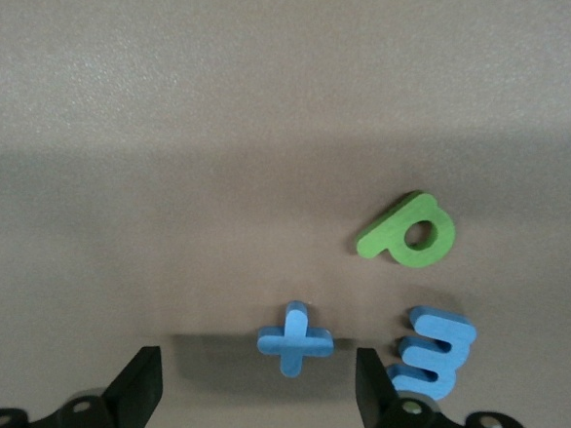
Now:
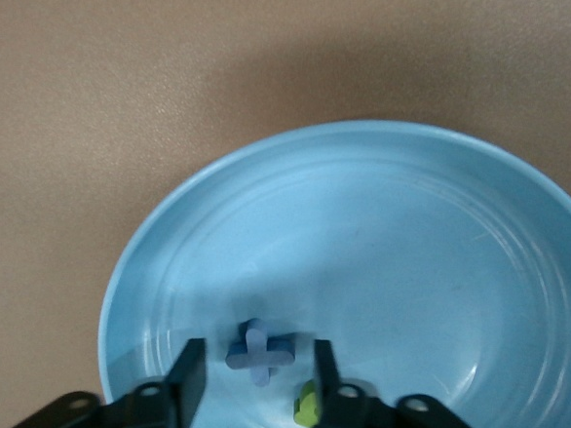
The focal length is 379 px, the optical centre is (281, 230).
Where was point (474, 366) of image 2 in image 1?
out of view
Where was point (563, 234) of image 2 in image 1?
out of view
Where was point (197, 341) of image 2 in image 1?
on the gripper
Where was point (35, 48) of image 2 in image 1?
out of view
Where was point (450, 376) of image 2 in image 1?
out of view
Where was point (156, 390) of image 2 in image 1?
on the gripper
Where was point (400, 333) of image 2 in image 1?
out of view
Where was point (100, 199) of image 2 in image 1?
out of view
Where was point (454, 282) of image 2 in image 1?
out of view
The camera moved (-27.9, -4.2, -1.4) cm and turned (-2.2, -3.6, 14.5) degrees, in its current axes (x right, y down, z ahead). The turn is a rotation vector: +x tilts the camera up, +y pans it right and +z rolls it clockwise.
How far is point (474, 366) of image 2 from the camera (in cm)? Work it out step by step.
Match in image 1: out of view, so can't triangulate
Depth ≈ 16.6 cm
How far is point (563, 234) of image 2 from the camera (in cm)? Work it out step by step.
Match in image 1: out of view, so can't triangulate
Depth ≈ 12.9 cm
